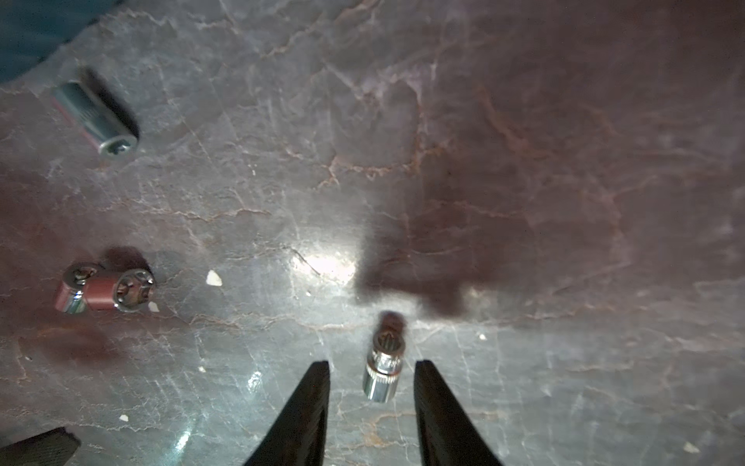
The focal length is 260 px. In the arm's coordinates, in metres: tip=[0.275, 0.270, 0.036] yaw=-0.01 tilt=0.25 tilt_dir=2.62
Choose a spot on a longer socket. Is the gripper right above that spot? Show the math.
Longer socket: pixel (97, 117)
Going straight down, the gripper lands at: (376, 346)
Gap right in the image ≈ -0.109 m
Gap up in the image ≈ 0.083 m
Image right, in the arm's axes = (cos(yaw), sin(yaw)) = (cos(-0.01), sin(-0.01)) = (1.000, -0.010)
Image up, in the arm's axes = (-sin(yaw), cos(yaw)) = (0.010, 1.000)
Move = gap right * image right + gap up * image up = -0.109 * (1.000, -0.010) + 0.083 * (0.010, 1.000) = (-0.108, 0.084) m
Goal = tip + move = (0.275, 0.270) + (-0.108, 0.084) = (0.167, 0.354) m
Distance to move = sqrt((-0.108)^2 + 0.084^2) = 0.137 m
Lined up (within 0.02 m)? 0.137 >= 0.02, so no
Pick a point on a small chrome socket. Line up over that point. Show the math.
Small chrome socket: pixel (382, 373)
Going straight down, the gripper lands at: (376, 346)
Gap right in the image ≈ 0.003 m
Gap up in the image ≈ -0.009 m
Image right, in the arm's axes = (cos(yaw), sin(yaw)) = (cos(-0.01), sin(-0.01)) = (1.000, -0.010)
Image up, in the arm's axes = (-sin(yaw), cos(yaw)) = (0.010, 1.000)
Move = gap right * image right + gap up * image up = 0.003 * (1.000, -0.010) + (-0.009) * (0.010, 1.000) = (0.003, -0.009) m
Goal = tip + move = (0.275, 0.270) + (0.003, -0.009) = (0.278, 0.261) m
Distance to move = sqrt(0.003^2 + (-0.009)^2) = 0.009 m
Lined up before moving (within 0.02 m)? 0.009 < 0.02, so yes
